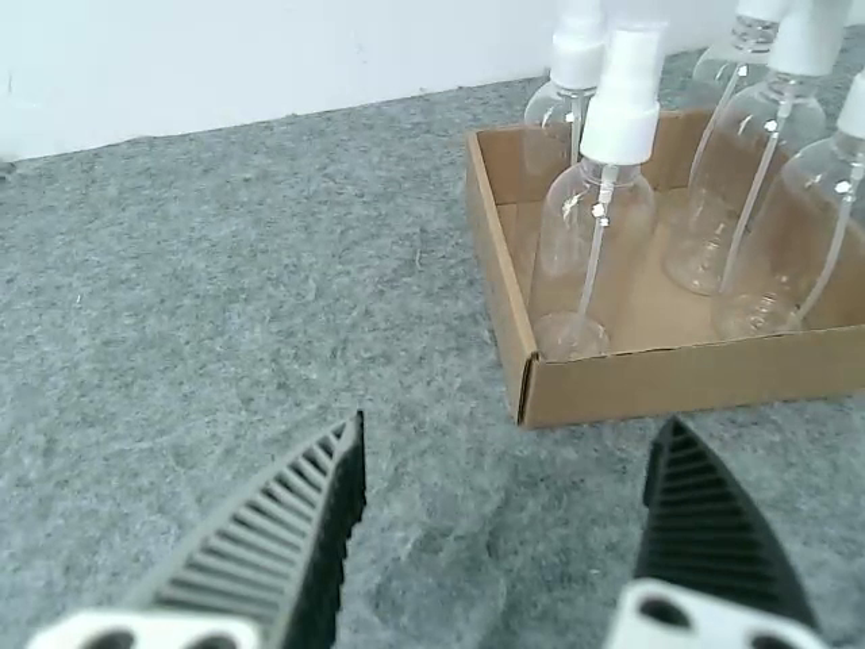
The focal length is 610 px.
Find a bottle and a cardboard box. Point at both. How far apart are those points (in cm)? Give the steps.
Bottle: pixel (599, 219), depth ≈ 22.2 cm
Cardboard box: pixel (668, 364), depth ≈ 22.5 cm
Offset across the image ≈ 5.9 cm
Depth offset = 22.5 - 22.2 = 0.3 cm
Distance = sqrt(offset across the image^2 + depth offset^2) = sqrt(5.9^2 + 0.3^2) = 5.9 cm
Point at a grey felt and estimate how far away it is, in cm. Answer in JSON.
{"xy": [218, 291], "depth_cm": 30.6}
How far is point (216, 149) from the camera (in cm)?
39.1
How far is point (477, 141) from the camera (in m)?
0.318
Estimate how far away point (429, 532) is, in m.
0.221
